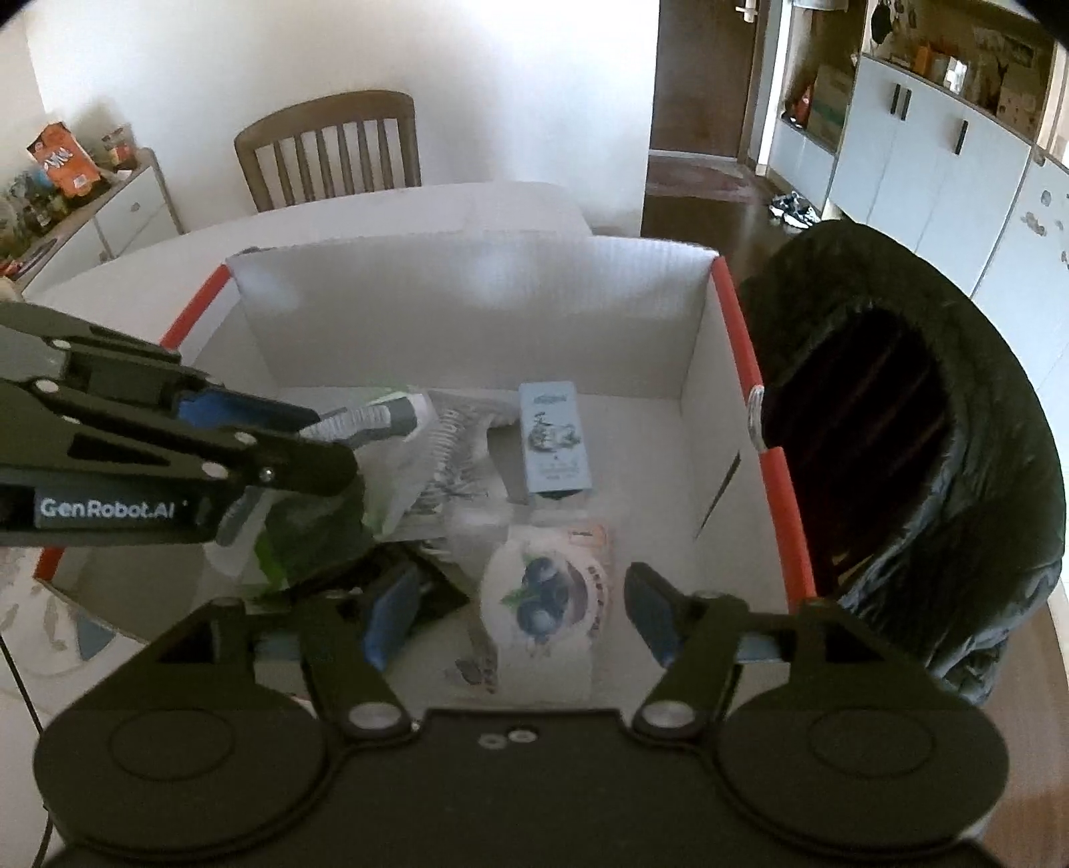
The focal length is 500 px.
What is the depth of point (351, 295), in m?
0.26
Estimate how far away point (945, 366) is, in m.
0.30
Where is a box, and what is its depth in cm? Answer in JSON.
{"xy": [633, 320], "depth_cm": 25.9}
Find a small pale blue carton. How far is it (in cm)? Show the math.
Pixel: (554, 450)
Endpoints: (522, 442), (583, 436)
Span in pixels = √((583 − 522)² + (442 − 436)²) = 61 px
True span ≈ 3.0 cm
Depth = focal length × true span ÷ span in pixels = 500 × 3.0 ÷ 61 = 24.6 cm
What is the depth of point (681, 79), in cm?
206.7
